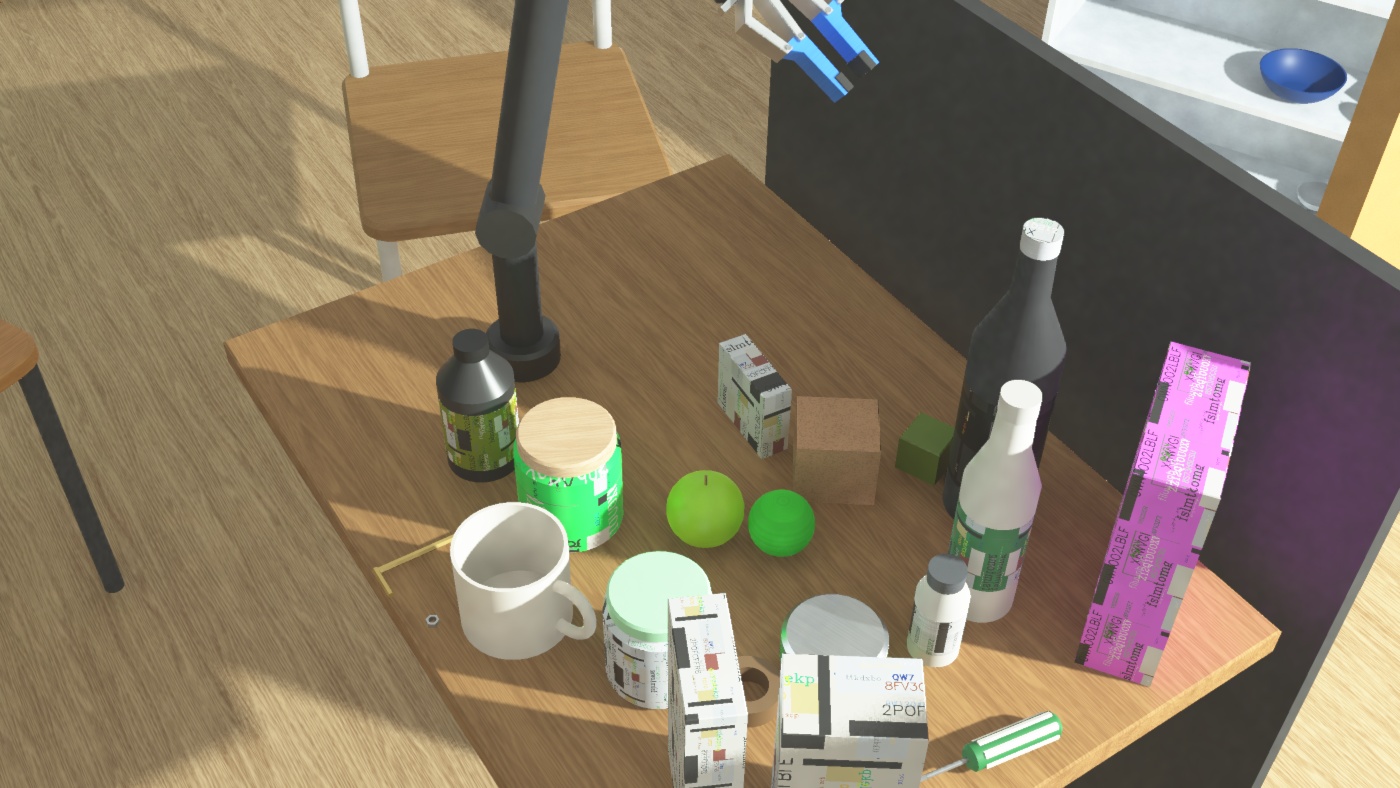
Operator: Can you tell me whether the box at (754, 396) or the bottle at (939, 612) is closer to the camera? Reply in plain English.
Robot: The box at (754, 396) and the bottle at (939, 612) differ in depth, and the closer of them is the bottle.
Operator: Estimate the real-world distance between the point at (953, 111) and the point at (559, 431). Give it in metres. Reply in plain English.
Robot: The point at (953, 111) and the point at (559, 431) are 0.51m apart.
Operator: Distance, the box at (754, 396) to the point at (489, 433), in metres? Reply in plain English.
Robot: Going straight from the box at (754, 396) to the point at (489, 433) covers 0.23m.
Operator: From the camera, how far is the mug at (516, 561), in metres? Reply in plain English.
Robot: From where the picture was taken, the mug at (516, 561) is about 1.25m away.
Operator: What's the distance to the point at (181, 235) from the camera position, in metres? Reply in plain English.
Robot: The point at (181, 235) sits 2.74m from the camera.
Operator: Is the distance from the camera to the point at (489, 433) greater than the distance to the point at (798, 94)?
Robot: No.
